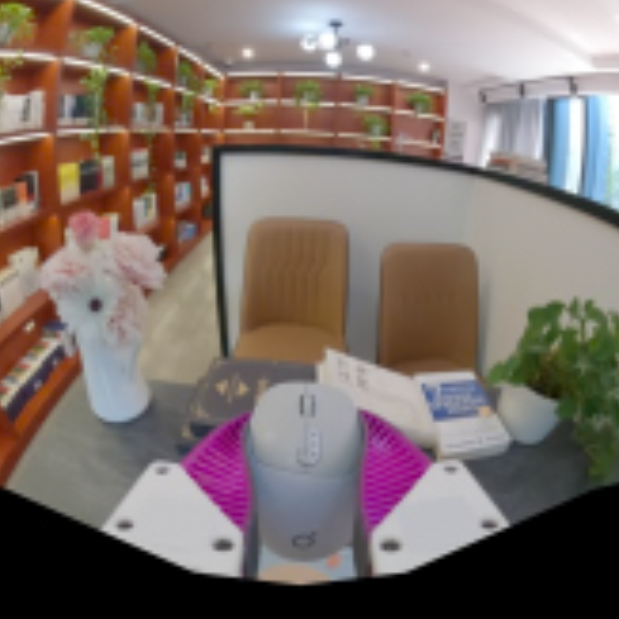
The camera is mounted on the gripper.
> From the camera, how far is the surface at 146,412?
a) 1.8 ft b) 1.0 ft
a) 1.8 ft
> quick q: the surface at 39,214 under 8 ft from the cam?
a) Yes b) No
a) Yes
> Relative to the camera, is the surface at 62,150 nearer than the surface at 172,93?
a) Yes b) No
a) Yes
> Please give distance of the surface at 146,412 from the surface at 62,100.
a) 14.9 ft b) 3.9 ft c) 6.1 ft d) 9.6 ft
c) 6.1 ft
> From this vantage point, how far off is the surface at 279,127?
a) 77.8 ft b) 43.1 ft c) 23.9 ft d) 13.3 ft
d) 13.3 ft
